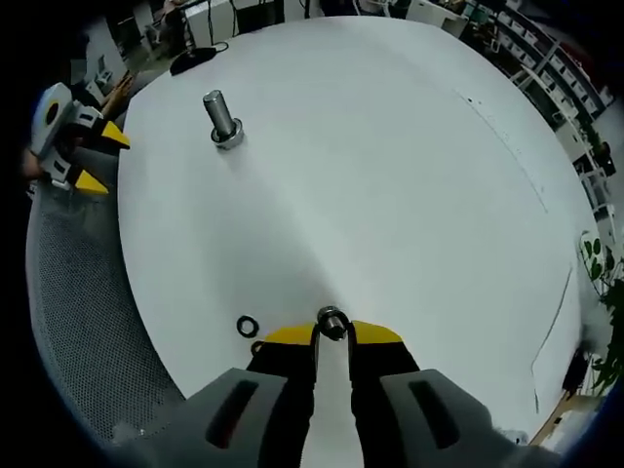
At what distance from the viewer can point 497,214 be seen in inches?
7.48

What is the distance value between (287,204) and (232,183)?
0.06 m

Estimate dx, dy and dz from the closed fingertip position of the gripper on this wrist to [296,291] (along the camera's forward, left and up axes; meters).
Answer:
(0.030, 0.034, 0.008)

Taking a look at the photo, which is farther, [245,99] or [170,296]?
[245,99]

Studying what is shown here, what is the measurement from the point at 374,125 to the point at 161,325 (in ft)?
1.04

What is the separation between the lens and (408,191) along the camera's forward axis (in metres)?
0.19

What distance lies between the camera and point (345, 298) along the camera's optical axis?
0.16 metres

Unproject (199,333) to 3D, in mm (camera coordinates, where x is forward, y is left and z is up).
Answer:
(141, 112, -91)

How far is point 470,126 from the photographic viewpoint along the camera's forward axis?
0.762ft

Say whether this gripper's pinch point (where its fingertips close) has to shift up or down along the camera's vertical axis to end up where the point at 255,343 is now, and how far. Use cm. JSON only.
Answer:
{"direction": "down", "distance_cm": 3.5}

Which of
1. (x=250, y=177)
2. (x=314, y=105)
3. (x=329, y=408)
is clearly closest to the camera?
(x=329, y=408)

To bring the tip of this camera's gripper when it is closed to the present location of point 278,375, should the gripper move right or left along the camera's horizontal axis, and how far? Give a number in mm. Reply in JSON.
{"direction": "left", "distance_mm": 29}

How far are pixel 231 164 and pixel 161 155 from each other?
0.406 feet

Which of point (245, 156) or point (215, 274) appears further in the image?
point (245, 156)

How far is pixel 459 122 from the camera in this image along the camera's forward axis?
0.23 m

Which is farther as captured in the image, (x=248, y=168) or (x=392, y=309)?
(x=248, y=168)

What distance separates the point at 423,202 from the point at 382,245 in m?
0.07

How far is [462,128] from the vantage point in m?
0.23

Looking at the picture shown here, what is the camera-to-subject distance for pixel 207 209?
0.568ft

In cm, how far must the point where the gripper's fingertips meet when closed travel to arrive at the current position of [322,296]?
3.3

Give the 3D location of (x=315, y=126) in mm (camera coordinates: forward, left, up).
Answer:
(205, 11, 117)

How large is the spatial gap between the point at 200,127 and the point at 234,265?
0.624 feet

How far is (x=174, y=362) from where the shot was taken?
0.422ft

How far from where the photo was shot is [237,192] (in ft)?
0.59

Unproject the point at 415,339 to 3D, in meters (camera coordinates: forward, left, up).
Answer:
(0.149, -0.079, -0.094)

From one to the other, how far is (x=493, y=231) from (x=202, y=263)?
312mm

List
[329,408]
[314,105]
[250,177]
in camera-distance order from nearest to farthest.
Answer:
1. [329,408]
2. [250,177]
3. [314,105]
